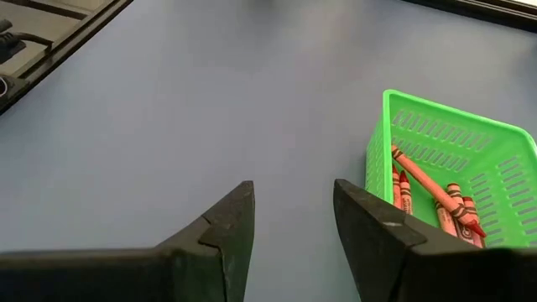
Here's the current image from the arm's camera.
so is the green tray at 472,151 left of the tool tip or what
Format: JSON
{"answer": false}

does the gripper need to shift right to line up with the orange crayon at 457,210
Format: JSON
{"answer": true}

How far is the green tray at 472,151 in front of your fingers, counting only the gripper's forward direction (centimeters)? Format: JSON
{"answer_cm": 11.0}

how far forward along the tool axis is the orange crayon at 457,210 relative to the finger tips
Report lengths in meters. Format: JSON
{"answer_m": 0.074}

